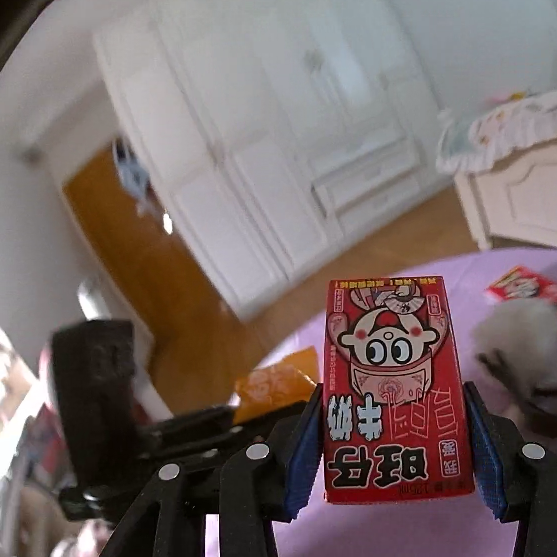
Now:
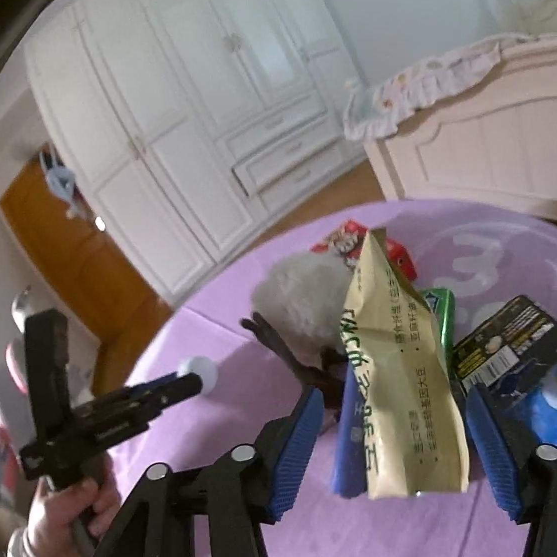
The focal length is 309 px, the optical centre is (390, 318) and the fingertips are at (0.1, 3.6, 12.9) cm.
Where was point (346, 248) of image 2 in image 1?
[528, 292]
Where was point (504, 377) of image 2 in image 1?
out of view
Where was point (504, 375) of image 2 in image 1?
out of view
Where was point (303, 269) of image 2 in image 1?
[530, 314]
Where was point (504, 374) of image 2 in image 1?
out of view
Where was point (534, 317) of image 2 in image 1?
out of view
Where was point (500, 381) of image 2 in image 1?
out of view
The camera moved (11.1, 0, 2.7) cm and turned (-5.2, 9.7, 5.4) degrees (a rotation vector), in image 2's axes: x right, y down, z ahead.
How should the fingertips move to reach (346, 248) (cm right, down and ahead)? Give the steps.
Same point in image 1: (528, 292)
Lens distortion: too large to triangulate
Depth ~ 24.5 cm
Right of the camera ~ -3.6 cm
Down from the camera ~ -5.7 cm
Offset = (right, down, depth) - fingertips = (-3.6, -5.7, 24.5) - (0.1, 3.6, 12.9) = (-3.7, -9.3, 11.6) cm
Would the fingertips close on that exact spot? no
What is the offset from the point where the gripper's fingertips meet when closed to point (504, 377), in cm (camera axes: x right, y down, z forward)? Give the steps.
Same point in image 1: out of view, so can't triangulate
Depth ~ 13.8 cm
Right of the camera ~ 5.4 cm
Down from the camera ~ 2.8 cm
Offset = (right, down, depth) - fingertips = (5.4, 2.8, 13.8) - (0.1, 3.6, 12.9) = (5.3, -0.8, 0.9) cm
Would the fingertips close on that exact spot? no
